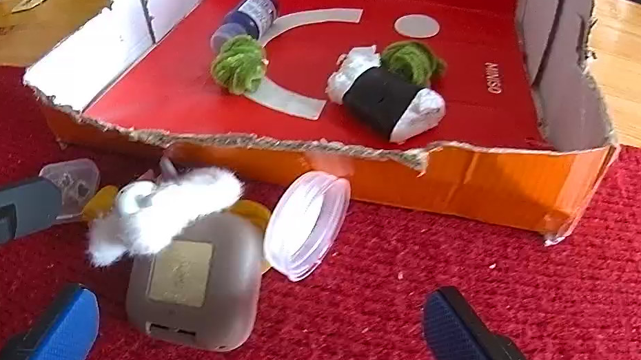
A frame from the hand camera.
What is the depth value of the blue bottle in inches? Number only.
10.5
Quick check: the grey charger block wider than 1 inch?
yes
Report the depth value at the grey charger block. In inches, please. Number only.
5.6
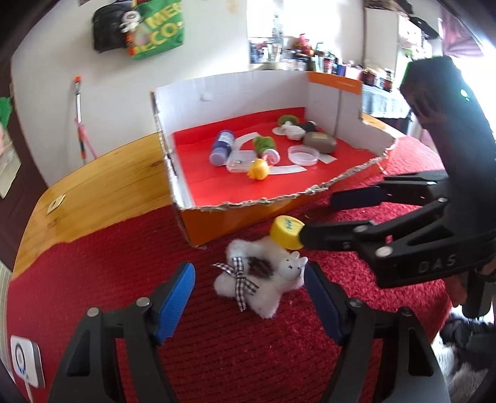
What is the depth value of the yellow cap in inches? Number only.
5.3
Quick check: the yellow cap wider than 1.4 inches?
no
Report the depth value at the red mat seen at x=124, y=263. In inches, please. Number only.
5.7
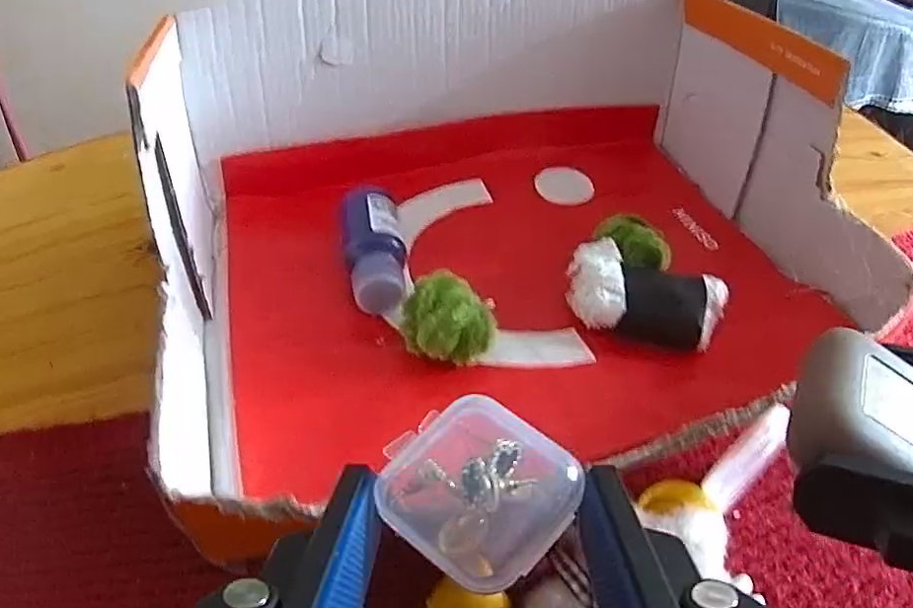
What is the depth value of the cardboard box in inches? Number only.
11.1
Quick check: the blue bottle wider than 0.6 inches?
yes
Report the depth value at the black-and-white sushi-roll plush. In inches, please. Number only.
9.0
